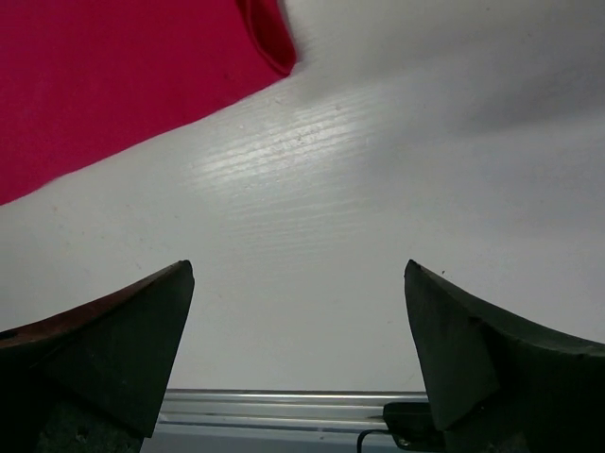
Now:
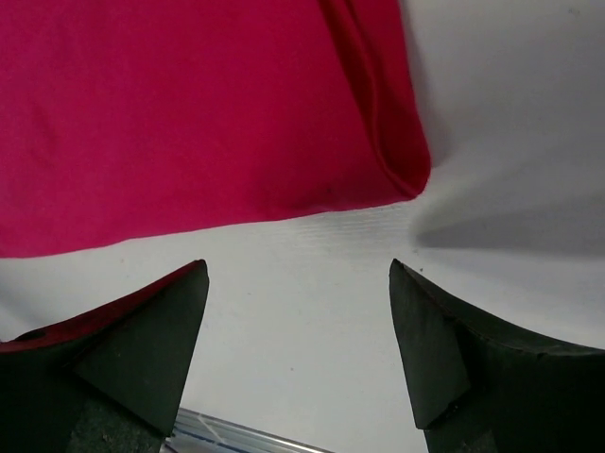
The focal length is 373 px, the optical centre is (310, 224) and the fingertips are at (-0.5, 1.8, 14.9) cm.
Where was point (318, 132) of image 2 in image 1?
[212, 31]
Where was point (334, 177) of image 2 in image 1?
[228, 66]
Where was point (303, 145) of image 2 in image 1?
[203, 45]
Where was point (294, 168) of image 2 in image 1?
[199, 66]
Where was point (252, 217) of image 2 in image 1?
[171, 124]
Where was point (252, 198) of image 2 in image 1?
[169, 104]
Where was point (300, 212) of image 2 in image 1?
[209, 108]
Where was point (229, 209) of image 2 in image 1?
[150, 121]
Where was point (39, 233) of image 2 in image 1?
out of view
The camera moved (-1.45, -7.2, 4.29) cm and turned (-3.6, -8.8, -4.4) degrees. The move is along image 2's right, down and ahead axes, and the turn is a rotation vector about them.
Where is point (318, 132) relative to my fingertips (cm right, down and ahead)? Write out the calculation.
In image 1: (212, 31)
Lens distortion: small
With the camera's turn undone = (212, 31) rotated by (3.6, 8.8, 4.4) degrees = (285, 1)
Shift in y = 1 − 132 = -131 px
Pixels from centre = 1 − 224 = -223 px
Depth = (focal length × move down − pixels from centre × move ahead) / shift = (373 × (-7.2) − (-223) × 4.29) / (-131) = (-2685.6 − (-956.67)) / (-131) = -1728.93 / (-131) = 13.2 cm
Right of the camera = (x − centre x) × depth / focal length = (318 − 310) × 13.2 / 373 = 0.3 cm
Down from the camera = (y − centre y) × depth / focal length = (132 − 224) × 13.2 / 373 = -3.3 cm
Offset = (right, down, depth) − fingertips = (0.3, -3.3, 13.2) − (-0.5, 1.8, 14.9) = (0.8, -5.1, -1.7) cm
Would the fingertips close on that exact spot? no
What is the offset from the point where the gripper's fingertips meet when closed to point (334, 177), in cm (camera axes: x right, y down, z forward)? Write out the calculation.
In image 1: (228, 66)
Lens distortion: small
With the camera's turn undone = (228, 66) rotated by (3.6, 8.8, 4.4) degrees = (298, 37)
Shift in y = 37 − 177 = -140 px
Pixels from centre = 37 − 224 = -187 px
Depth = (focal length × move down − pixels from centre × move ahead) / shift = (373 × (-7.2) − (-187) × 4.29) / (-140) = (-2685.6 − (-802.23)) / (-140) = -1883.37 / (-140) = 13.5 cm
Right of the camera = (x − centre x) × depth / focal length = (334 − 310) × 13.5 / 373 = 0.9 cm
Down from the camera = (y − centre y) × depth / focal length = (177 − 224) × 13.5 / 373 = -1.7 cm
Offset = (right, down, depth) − fingertips = (0.9, -1.7, 13.5) − (-0.5, 1.8, 14.9) = (1.4, -3.5, -1.4) cm
Would the fingertips close on that exact spot? no
